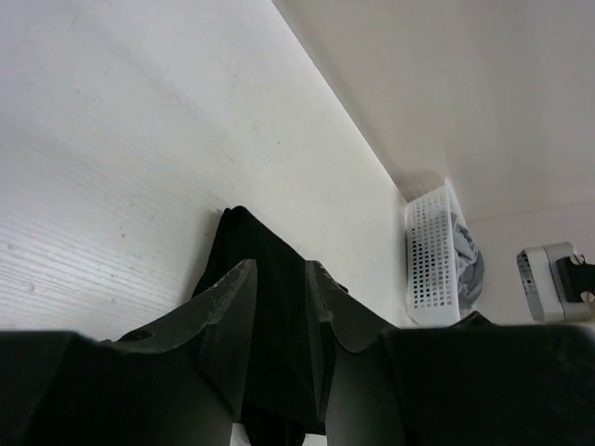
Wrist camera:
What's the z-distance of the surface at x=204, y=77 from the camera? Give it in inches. Approx. 13.8in
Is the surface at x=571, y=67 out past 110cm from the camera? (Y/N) N
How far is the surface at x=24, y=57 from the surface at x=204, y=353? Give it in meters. Approx. 0.245m
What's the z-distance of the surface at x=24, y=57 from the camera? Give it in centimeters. Approx. 21.8cm
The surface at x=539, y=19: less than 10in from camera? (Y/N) N
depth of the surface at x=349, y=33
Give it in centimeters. Approx. 54.8cm
